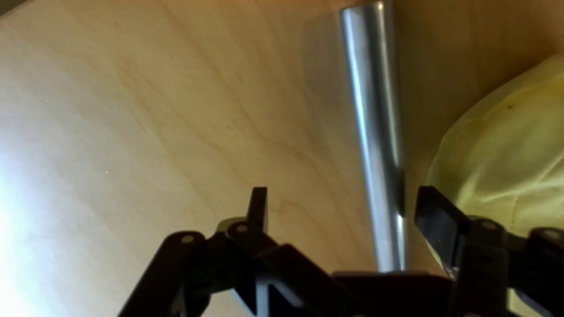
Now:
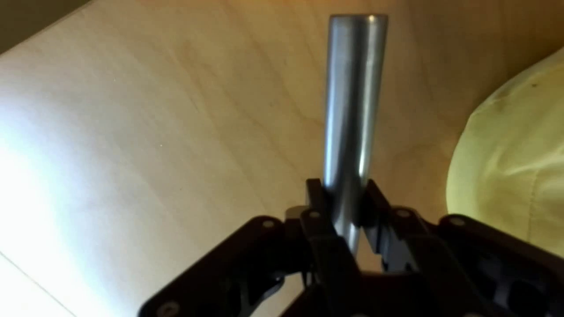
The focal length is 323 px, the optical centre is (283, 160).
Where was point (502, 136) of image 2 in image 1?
[477, 160]
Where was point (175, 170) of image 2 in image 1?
[125, 198]
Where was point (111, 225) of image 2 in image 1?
[57, 259]
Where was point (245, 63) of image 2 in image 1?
[196, 81]
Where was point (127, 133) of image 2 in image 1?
[67, 158]
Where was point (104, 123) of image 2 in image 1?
[39, 148]
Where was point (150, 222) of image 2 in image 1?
[101, 254]
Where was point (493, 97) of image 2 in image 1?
[466, 117]
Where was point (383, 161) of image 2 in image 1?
[353, 185]
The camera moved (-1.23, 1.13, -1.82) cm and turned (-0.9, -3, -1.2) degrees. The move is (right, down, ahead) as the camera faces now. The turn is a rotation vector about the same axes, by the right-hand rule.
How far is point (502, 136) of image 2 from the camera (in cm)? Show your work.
Same point in image 1: (477, 160)
Lens distortion: small
With the camera's turn undone = (477, 160) rotated by (0.9, 3, 1.2) degrees = (501, 159)
Parallax in y = 159 - 136 = 23 px
Pixels from centre = 159 - 160 = -1 px
Depth = (focal length · move down - pixels from centre · move ahead) / parallax = (323 · 1.13 - (-1) · (-1.82)) / 23 = (364.99 - 1.82) / 23 = 363.17 / 23 = 15.8 cm
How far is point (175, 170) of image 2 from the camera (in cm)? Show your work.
Same point in image 1: (125, 198)
Lens distortion: small
With the camera's turn undone = (125, 198) rotated by (0.9, 3, 1.2) degrees = (145, 189)
Parallax in x = 145 - 175 = -30 px
Pixels from centre = 145 - 283 = -138 px
Depth = (focal length · move right - pixels from centre · move ahead) / parallax = (323 · (-1.23) - (-138) · (-1.82)) / (-30) = (-397.29 - 251.16) / (-30) = -648.45 / (-30) = 21.6 cm
